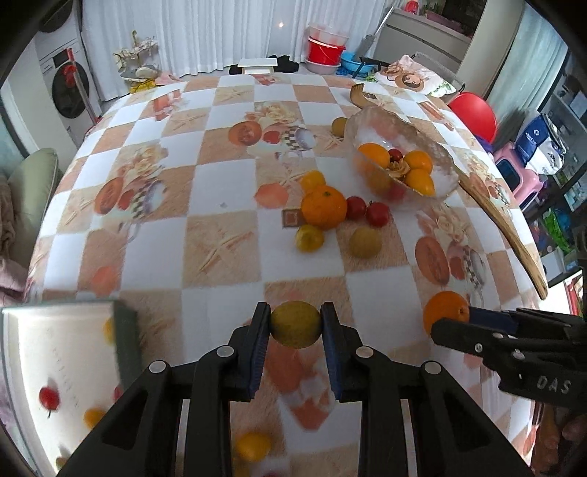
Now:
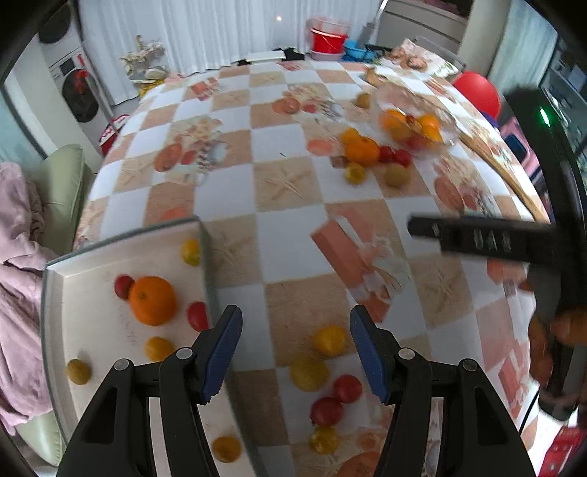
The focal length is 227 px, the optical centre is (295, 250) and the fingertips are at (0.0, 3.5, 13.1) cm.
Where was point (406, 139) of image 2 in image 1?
[385, 189]
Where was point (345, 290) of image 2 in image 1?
[276, 396]
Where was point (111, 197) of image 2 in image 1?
[55, 237]
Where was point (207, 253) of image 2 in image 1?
[125, 338]
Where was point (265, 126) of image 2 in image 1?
[213, 160]
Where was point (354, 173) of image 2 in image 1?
[306, 240]
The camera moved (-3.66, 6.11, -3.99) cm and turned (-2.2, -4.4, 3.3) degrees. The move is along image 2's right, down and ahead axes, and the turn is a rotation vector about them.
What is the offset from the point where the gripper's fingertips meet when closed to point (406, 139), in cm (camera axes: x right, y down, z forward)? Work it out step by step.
Match in image 1: (385, 189)
Lens distortion: too large to triangulate
Estimated depth ≈ 20.6 cm
Right of the camera ≈ 12.2 cm
Down from the camera ≈ -12.3 cm
From the fingertips = (right, down, depth) - fingertips = (12.2, -12.3, 20.6) - (0.0, 3.5, 13.1) = (12.2, -15.8, 7.5) cm
Would the fingertips close on that exact spot? no
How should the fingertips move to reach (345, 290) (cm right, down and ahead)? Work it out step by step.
Match in image 1: (276, 396)
Lens distortion: too large to triangulate
Estimated depth ≈ 17.3 cm
Right of the camera = (x - centre x) * depth / focal length = (345 - 295) * 17.3 / 227 = 3.8 cm
Down from the camera = (y - centre y) * depth / focal length = (290 - 250) * 17.3 / 227 = 3.0 cm
From the fingertips = (right, down, depth) - fingertips = (3.8, 3.0, 17.3) - (0.0, 3.5, 13.1) = (3.8, -0.5, 4.2) cm
Would the fingertips close on that exact spot? no
